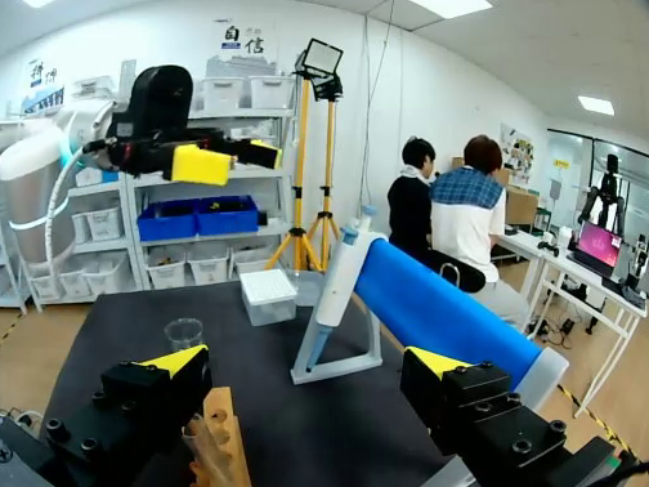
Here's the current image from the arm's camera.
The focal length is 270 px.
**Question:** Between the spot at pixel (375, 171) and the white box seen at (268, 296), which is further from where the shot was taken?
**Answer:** spot at pixel (375, 171)

